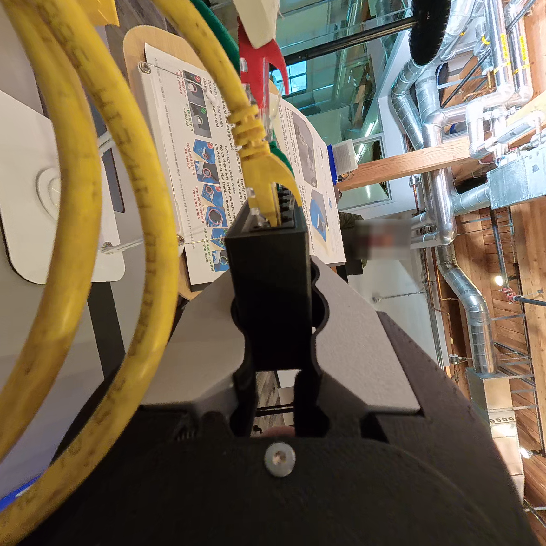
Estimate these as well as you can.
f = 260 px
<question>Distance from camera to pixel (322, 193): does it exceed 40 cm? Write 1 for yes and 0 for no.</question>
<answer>1</answer>
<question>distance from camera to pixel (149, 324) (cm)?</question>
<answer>5.5 cm</answer>
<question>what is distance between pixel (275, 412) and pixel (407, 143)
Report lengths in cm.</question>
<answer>387.1 cm</answer>
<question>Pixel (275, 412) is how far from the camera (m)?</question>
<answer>1.566 m</answer>
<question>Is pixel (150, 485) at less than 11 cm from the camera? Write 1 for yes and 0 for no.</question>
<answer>1</answer>
